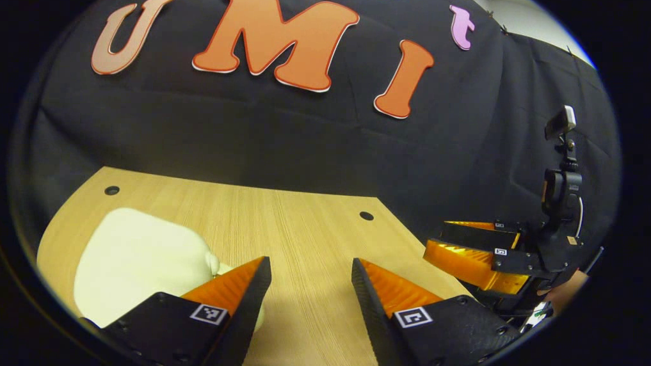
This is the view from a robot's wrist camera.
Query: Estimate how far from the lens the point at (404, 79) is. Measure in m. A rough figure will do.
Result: 0.51 m
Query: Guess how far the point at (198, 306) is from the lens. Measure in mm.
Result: 64 mm
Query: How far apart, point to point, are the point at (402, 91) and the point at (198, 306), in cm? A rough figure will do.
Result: 67 cm
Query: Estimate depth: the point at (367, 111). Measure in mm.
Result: 568 mm
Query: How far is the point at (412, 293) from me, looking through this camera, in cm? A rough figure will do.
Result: 9 cm
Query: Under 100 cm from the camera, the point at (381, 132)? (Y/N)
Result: Y
